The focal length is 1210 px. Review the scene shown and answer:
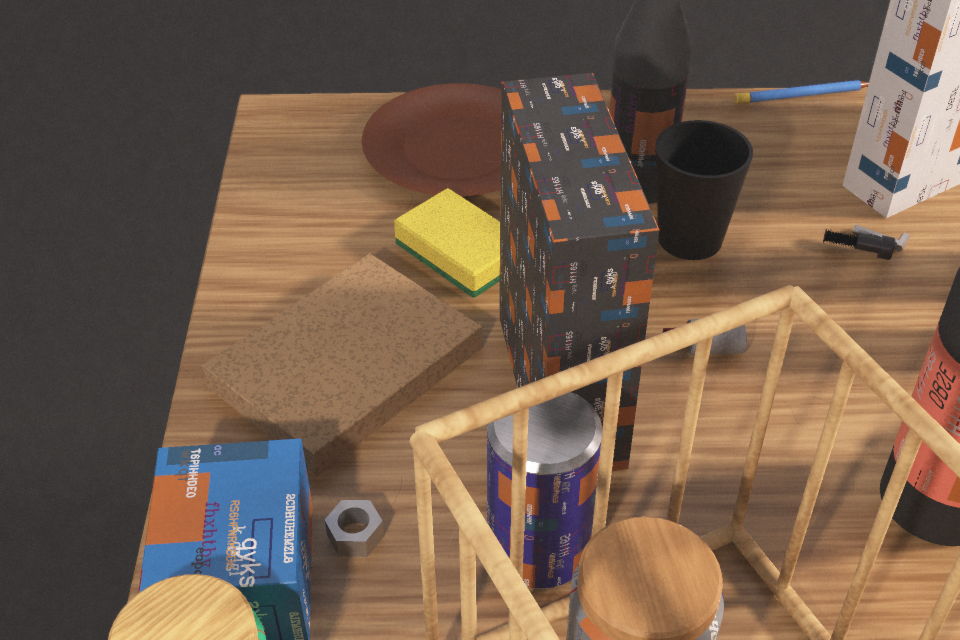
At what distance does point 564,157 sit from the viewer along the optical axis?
71.9 centimetres

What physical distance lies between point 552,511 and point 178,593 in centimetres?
21.1

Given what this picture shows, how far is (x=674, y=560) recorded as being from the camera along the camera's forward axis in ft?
1.951

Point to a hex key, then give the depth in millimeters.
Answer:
(874,234), 984 millimeters

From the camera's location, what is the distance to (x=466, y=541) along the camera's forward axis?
53.9 cm

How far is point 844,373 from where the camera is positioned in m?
0.605

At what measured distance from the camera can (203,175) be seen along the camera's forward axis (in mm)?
2534

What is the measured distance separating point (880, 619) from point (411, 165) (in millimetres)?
542

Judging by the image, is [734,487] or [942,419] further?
[734,487]

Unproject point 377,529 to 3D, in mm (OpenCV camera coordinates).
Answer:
(-65, 133, 768)

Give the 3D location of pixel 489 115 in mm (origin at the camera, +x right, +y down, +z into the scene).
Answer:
(9, -187, 1107)

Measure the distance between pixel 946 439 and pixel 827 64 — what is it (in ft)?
8.001

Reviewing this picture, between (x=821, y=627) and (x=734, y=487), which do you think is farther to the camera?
(x=734, y=487)

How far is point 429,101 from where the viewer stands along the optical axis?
1115 mm

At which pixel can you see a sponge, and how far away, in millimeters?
[453,241], 951 millimeters

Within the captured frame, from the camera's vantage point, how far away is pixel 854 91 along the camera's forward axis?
45.00 inches

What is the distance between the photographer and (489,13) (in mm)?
2996

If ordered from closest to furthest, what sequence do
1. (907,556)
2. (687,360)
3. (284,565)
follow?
(284,565) → (907,556) → (687,360)

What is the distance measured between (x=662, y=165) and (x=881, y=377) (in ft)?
1.221
